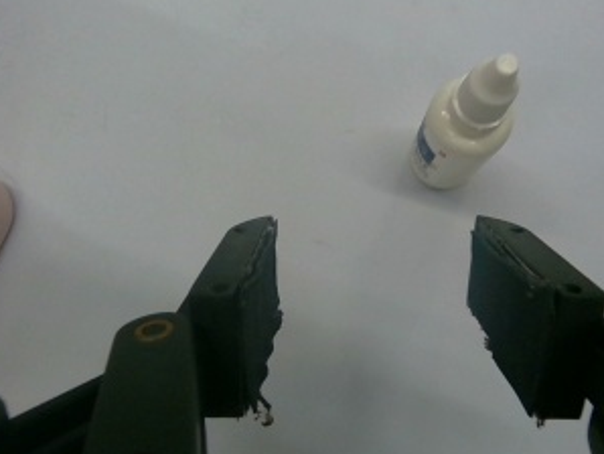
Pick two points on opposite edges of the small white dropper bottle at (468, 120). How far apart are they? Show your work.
True span ≈ 2.9 cm
Opposite edges: (438, 90), (497, 148)
Span in the image = sqrt((497 - 438)^2 + (148 - 90)^2) = 83 px
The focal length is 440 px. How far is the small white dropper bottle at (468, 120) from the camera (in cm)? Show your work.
Depth = focal length * true span / span in the image = 440 * 2.9 / 83 = 15.4 cm
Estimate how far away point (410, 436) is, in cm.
18.8
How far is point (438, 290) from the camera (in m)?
0.198
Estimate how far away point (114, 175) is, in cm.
20.9
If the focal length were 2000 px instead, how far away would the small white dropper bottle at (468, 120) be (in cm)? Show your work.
Depth = focal length * true span / span in the image = 2000 * 2.9 / 83 = 69.9 cm
